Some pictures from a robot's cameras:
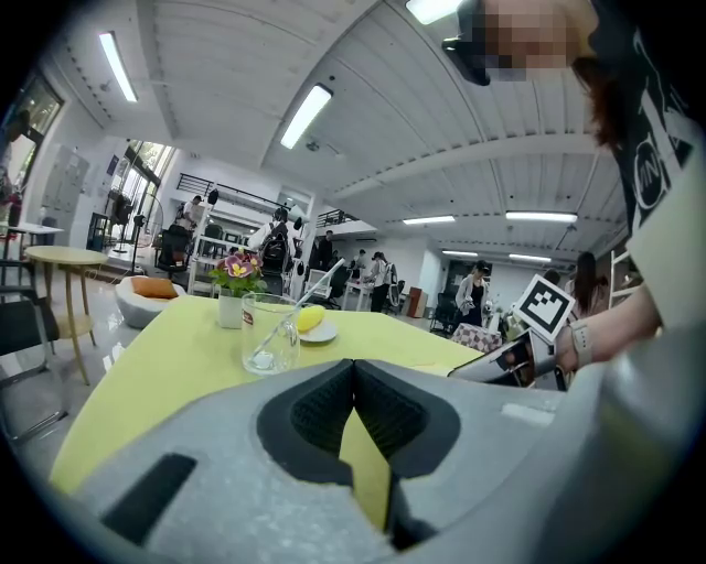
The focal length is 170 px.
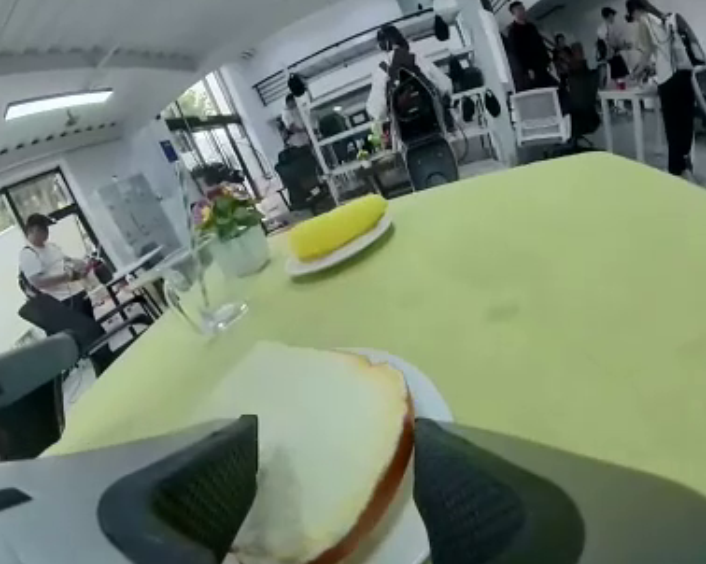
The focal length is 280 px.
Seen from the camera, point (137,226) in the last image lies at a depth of 11.5ft.
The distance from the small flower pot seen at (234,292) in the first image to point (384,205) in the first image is 14.1ft.
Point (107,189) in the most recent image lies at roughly 10.0ft from the camera.
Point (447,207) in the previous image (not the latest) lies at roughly 10.7ft from the camera.
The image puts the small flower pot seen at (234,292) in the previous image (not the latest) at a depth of 1.0ft.
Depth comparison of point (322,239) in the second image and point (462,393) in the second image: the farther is point (322,239) in the second image.
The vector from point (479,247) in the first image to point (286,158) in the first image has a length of 19.4ft.
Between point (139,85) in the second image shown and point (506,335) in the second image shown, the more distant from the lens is point (139,85) in the second image shown.
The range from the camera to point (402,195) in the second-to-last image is 10.9ft.
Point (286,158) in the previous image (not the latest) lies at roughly 9.0ft from the camera.
